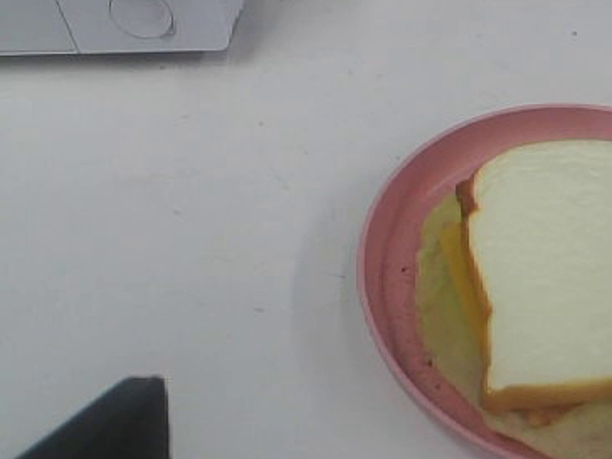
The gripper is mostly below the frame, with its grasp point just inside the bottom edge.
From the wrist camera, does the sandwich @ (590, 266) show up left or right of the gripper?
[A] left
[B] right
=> [B]
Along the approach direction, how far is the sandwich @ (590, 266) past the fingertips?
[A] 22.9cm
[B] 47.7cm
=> [A]
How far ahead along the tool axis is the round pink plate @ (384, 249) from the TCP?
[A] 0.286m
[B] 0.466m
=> [A]
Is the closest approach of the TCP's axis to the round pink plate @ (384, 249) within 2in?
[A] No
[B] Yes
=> [A]
